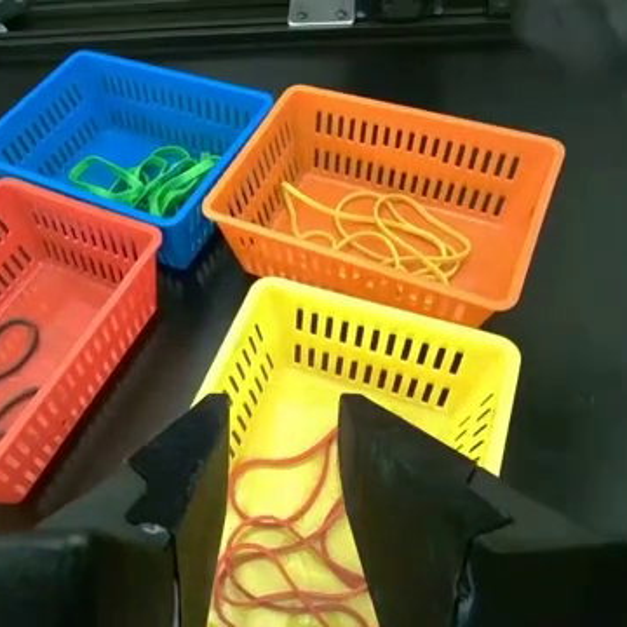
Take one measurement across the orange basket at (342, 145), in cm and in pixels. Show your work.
True span ≈ 15.1 cm
Edges: (229, 165), (536, 238)
Span in the image = √((536 − 229)² + (238 − 165)²) = 316 px
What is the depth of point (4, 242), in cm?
32.6
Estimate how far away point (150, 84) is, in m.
0.365
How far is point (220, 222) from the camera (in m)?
0.278
